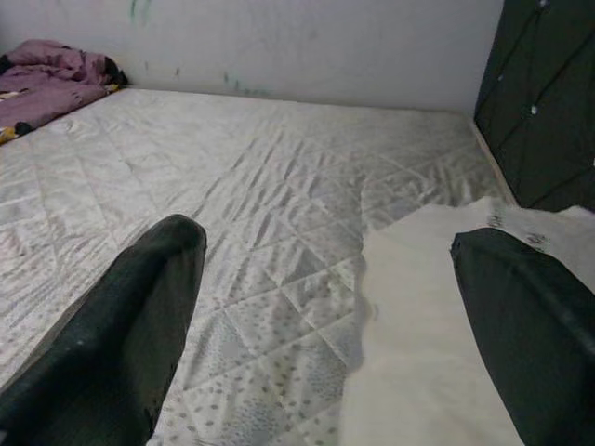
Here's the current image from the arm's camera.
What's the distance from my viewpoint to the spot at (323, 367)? 19.4 inches
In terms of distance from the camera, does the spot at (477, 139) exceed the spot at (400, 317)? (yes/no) yes
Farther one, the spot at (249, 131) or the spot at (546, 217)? the spot at (249, 131)
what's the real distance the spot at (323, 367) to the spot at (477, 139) 33.5 inches
